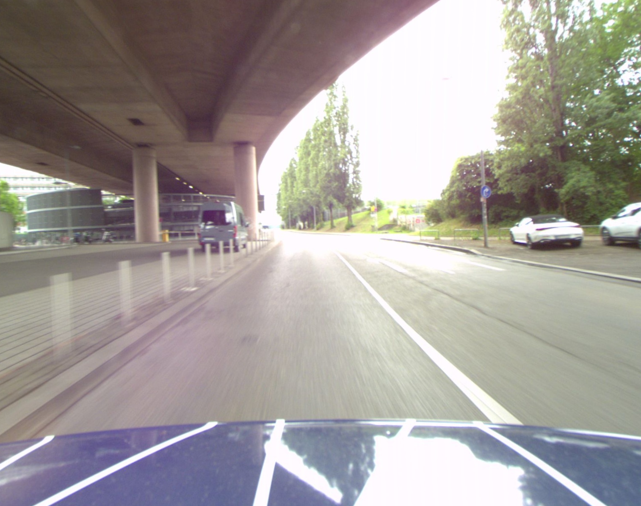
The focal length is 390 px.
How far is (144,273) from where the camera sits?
12.0 m

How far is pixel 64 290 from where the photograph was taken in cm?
888

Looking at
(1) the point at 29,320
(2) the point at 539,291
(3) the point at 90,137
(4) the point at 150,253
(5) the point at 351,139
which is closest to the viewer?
(1) the point at 29,320

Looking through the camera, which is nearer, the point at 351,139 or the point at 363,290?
the point at 363,290

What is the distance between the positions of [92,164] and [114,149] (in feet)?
11.0

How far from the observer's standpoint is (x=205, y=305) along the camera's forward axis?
7.70 m

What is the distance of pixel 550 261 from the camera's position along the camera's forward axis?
14.8m

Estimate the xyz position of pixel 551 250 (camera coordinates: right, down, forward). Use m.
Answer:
(9.45, -0.18, 17.17)

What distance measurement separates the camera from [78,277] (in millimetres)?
10734

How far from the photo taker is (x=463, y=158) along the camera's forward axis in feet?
101

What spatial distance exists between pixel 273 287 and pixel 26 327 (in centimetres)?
538

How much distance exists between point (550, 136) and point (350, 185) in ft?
117

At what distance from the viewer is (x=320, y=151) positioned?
233 ft

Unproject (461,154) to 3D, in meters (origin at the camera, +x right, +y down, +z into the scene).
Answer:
(11.49, -8.29, 33.11)

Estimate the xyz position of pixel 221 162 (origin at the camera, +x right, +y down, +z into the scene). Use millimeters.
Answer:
(-11852, -10553, 43455)

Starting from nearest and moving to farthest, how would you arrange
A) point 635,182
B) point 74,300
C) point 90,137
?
point 74,300 < point 635,182 < point 90,137

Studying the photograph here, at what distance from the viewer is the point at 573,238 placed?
16.5 m

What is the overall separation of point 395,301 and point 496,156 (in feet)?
72.6

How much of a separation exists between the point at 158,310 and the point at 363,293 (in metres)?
4.63

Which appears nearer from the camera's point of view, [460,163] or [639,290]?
[639,290]

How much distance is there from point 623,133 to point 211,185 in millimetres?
54226

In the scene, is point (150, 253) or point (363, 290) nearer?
point (363, 290)

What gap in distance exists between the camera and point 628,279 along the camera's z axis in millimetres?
10560
